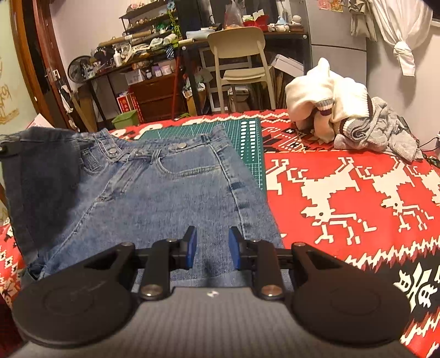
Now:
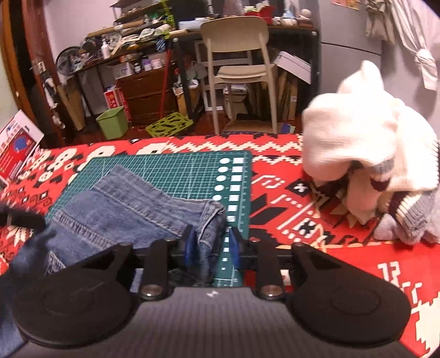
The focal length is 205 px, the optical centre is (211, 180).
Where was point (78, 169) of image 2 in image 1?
[135, 138]
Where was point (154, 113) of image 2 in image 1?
[165, 115]
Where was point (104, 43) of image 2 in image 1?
[116, 52]
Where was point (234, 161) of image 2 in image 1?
[250, 123]
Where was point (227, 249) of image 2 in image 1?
[253, 153]
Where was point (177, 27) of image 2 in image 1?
[185, 37]
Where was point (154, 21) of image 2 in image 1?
[161, 31]
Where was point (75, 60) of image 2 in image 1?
[87, 68]
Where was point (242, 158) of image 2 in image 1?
[254, 121]
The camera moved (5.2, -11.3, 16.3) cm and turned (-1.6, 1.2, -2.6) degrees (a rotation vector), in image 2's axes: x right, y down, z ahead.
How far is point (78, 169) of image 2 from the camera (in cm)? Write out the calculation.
Match in image 1: (135, 138)
Lens distortion: too large to triangulate
Depth by eye ≈ 33.6 cm
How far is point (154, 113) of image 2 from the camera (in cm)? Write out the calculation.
Match in image 1: (165, 115)
Lens distortion: too large to triangulate
Depth by eye ≈ 167.1 cm
